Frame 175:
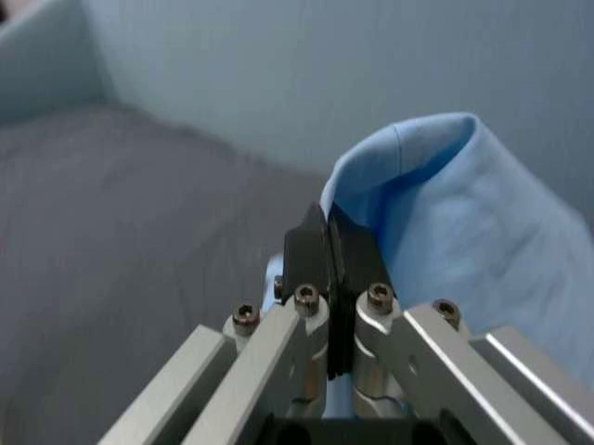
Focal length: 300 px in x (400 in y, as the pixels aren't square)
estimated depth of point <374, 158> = 14.0 cm
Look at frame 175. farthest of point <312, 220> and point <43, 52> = Point <43, 52>
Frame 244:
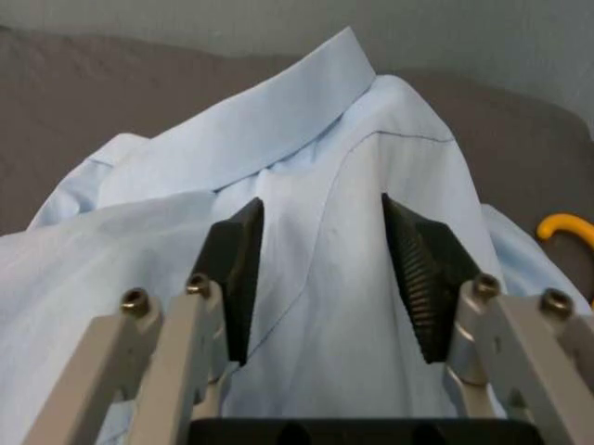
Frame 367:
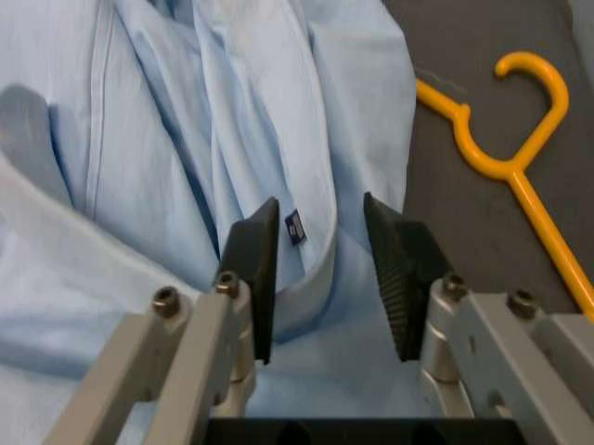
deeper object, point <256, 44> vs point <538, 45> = Point <538, 45>
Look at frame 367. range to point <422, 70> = 25.3 cm
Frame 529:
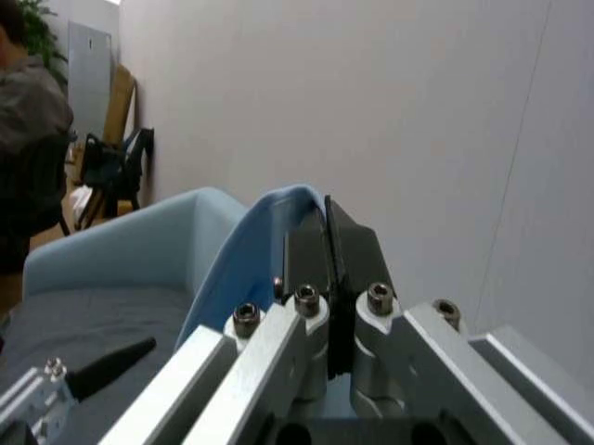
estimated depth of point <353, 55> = 81.0 cm
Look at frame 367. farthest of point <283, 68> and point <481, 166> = Point <481, 166>
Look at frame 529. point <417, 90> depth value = 65.9 cm
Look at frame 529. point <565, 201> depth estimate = 45.8 cm
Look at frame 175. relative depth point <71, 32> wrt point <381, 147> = 90.5 cm
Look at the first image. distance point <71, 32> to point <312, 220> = 130.7 cm
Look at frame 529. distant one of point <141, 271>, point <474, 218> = Point <141, 271>
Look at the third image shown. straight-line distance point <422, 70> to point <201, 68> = 18.0 cm
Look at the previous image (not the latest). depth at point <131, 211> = 17.3 cm
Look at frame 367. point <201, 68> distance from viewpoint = 19.9 cm
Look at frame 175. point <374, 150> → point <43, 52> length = 127.9 cm
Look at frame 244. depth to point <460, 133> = 29.7 cm
